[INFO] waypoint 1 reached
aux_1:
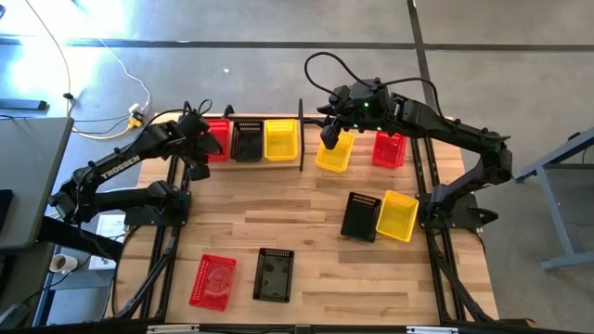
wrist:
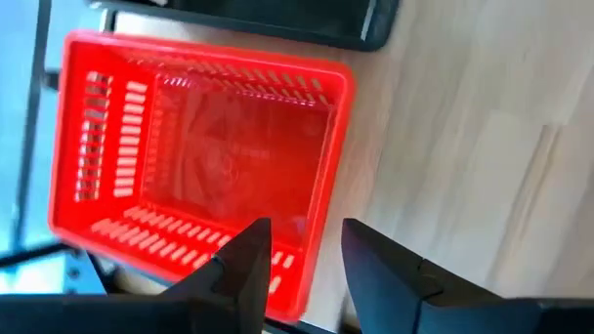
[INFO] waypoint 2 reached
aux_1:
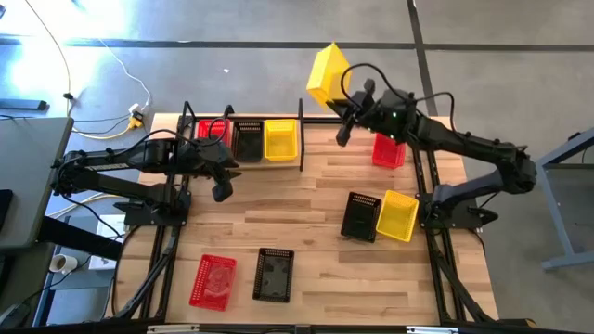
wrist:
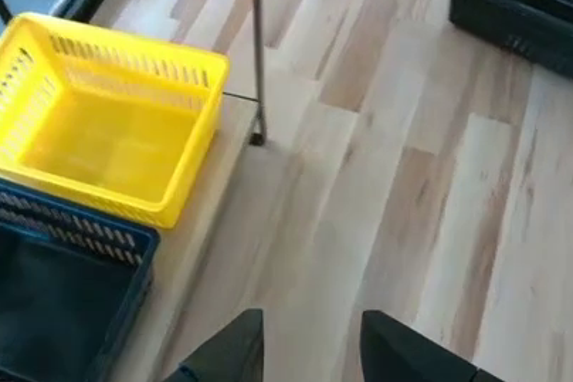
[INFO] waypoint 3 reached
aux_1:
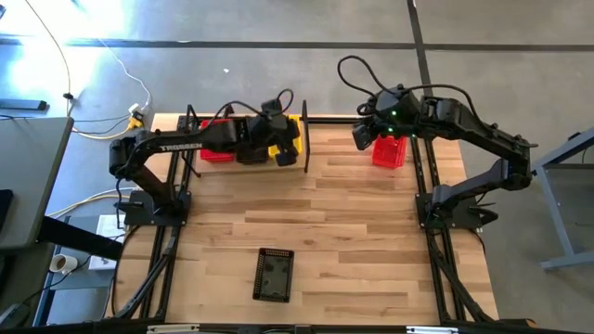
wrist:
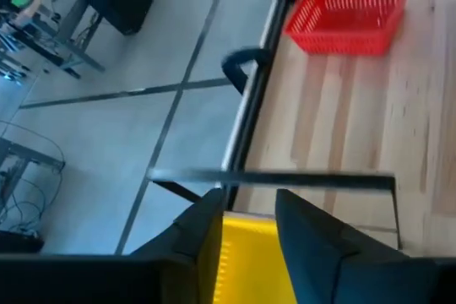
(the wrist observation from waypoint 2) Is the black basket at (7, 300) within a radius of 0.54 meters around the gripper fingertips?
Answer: Yep
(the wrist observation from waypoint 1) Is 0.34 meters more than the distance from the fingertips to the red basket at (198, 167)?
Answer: Yep
